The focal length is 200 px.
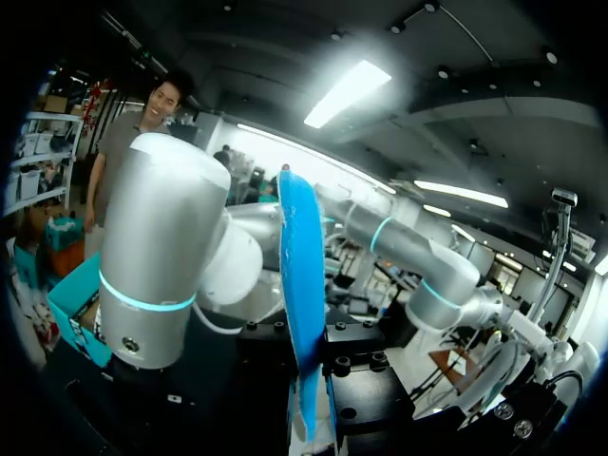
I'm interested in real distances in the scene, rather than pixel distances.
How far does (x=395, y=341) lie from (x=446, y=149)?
2915mm

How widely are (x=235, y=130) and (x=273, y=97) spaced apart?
1481 millimetres

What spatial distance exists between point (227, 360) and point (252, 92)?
15.069 ft

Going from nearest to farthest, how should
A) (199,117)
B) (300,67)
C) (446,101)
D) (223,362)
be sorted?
(223,362) → (446,101) → (300,67) → (199,117)

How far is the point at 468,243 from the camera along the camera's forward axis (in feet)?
14.581

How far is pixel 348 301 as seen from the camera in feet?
6.553

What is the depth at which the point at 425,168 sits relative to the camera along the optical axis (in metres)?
3.829

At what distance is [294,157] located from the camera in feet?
15.667

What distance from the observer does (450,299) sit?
33.5 centimetres

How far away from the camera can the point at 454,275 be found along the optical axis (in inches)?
13.10

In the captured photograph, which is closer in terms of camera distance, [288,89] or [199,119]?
[288,89]

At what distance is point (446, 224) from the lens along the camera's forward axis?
198.37 inches

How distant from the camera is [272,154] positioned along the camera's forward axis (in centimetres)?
464.5

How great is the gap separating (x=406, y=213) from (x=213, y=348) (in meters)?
5.812

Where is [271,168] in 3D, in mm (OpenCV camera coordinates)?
(-943, -1605, 4720)

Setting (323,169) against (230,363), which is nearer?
(230,363)

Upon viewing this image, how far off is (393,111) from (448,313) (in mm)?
3046

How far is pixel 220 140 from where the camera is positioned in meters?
4.347

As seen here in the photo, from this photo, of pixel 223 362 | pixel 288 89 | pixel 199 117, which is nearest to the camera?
pixel 223 362

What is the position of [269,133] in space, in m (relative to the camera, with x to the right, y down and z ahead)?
(-0.977, -2.437, 4.392)

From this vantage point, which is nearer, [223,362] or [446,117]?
[223,362]

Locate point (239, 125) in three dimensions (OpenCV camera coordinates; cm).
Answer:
(-175.0, -271.1, 431.7)

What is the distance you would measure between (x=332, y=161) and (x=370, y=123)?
2076mm
